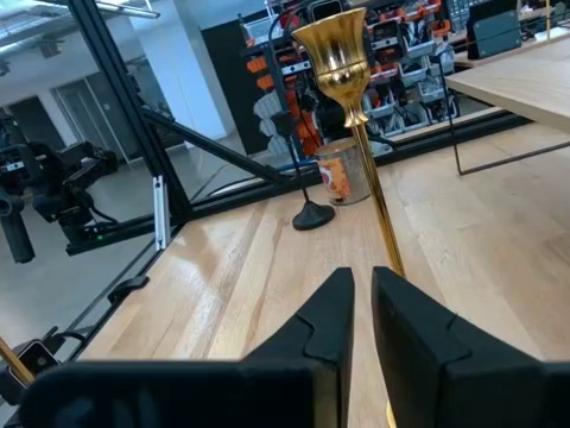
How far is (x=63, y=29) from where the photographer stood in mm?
4081

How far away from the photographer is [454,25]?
216.0 centimetres

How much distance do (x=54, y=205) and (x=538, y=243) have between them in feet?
2.932

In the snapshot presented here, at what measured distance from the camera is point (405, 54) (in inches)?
82.50

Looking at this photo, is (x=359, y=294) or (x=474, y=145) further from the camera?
(x=474, y=145)

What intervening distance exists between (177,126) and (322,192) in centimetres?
29.8

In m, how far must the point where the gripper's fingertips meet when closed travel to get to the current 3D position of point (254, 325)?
0.320

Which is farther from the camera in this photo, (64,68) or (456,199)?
(64,68)

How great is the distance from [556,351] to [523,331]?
2.8 cm

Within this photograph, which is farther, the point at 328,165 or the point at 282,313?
the point at 328,165

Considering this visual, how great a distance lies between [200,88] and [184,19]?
0.718m

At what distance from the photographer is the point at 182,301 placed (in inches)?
20.24

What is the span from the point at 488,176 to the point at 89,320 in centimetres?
64.0

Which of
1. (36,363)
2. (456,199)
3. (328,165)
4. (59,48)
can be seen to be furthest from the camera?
(59,48)

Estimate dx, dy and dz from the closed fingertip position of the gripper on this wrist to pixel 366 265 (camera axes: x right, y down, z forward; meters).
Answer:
(0.072, 0.040, 0.325)

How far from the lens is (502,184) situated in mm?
487

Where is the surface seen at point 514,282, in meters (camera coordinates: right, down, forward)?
(0.205, 0.061, 0.321)

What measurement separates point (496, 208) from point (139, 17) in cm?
483.7

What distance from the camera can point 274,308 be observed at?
1.388ft

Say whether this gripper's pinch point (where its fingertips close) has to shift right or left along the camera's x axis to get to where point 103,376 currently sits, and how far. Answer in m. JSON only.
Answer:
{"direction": "left", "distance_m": 0.038}

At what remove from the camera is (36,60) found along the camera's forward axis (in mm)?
4109

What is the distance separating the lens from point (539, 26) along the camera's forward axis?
2.141 m

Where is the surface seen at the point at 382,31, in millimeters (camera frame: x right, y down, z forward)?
(549, -1018, 2090)

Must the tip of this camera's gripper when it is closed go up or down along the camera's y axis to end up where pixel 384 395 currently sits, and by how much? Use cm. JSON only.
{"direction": "down", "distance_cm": 11.2}

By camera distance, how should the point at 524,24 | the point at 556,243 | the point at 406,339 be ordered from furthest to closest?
the point at 524,24 > the point at 556,243 > the point at 406,339

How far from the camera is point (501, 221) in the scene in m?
0.412

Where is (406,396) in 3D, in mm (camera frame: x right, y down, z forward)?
(24, 36, 73)
